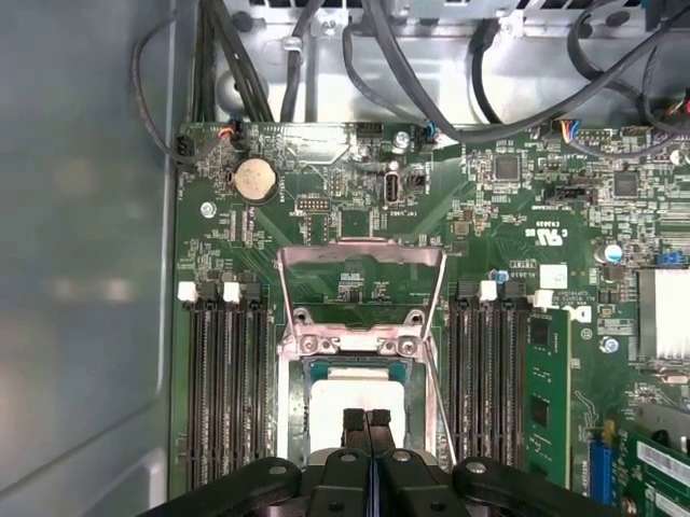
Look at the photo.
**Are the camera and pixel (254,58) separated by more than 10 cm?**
yes

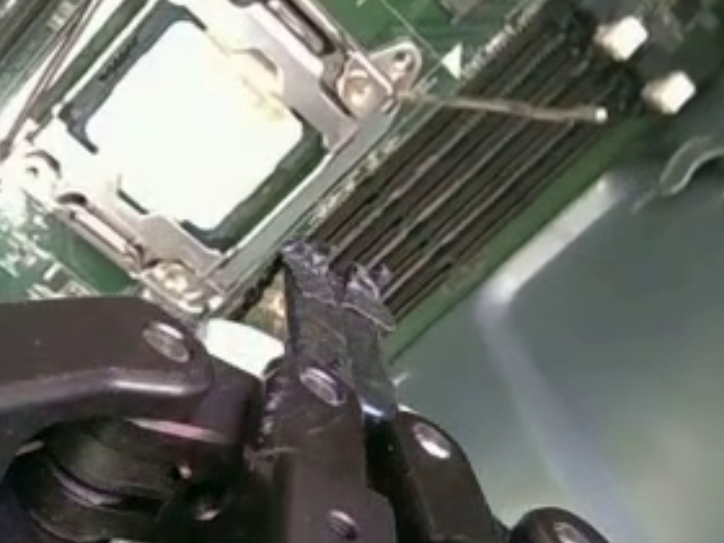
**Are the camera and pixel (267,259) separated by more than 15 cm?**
yes

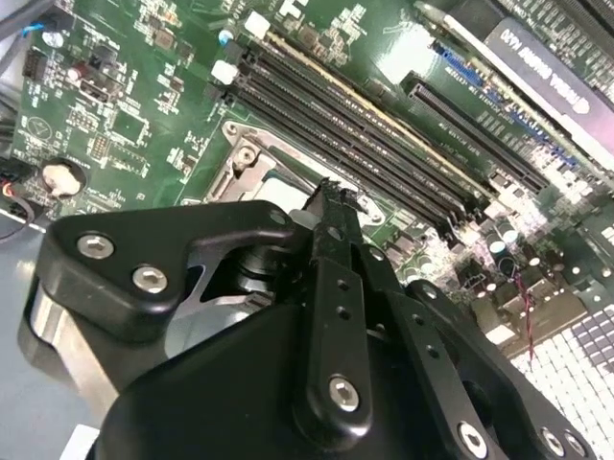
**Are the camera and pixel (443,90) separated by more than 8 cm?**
yes

